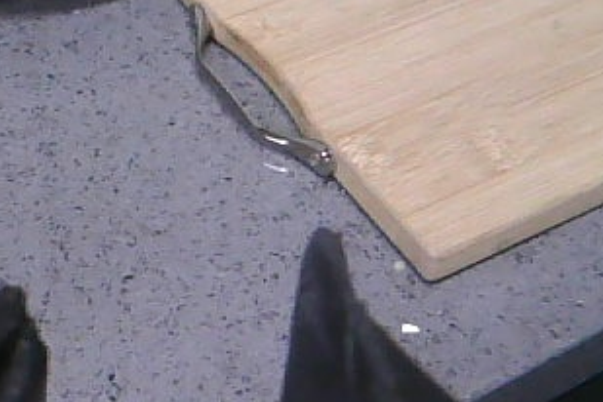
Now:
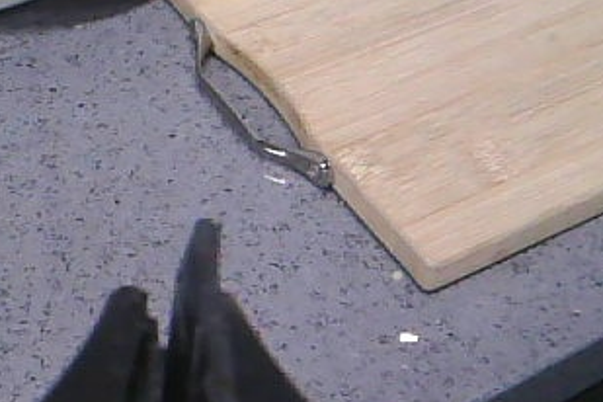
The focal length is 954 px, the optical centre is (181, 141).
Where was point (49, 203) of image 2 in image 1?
[48, 192]
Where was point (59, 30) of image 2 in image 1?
[57, 15]
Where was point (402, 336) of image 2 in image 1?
[404, 327]
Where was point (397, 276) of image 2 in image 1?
[398, 266]
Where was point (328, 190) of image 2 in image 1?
[329, 178]
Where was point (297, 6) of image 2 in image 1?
out of view
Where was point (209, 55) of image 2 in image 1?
[209, 41]
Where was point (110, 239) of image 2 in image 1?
[109, 228]
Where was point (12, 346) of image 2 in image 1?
hidden
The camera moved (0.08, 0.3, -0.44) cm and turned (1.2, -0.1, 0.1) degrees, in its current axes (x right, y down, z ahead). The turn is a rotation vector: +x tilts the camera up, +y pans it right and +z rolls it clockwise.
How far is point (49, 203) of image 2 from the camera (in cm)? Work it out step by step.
Match in image 1: (48, 192)
Lens distortion: small
Corrected for the turn = (48, 192) rotated by (-1.2, 0.1, -0.1) degrees = (50, 212)
Parallax in y = 212 - 203 = 9 px, too small to triangulate
Depth ≈ 38.8 cm
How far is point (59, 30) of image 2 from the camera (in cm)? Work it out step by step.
Match in image 1: (57, 15)
Lens distortion: small
Corrected for the turn = (57, 15) rotated by (-1.2, 0.1, -0.1) degrees = (59, 36)
Parallax in y = 36 - 30 = 6 px, too small to triangulate
Depth ≈ 47.3 cm
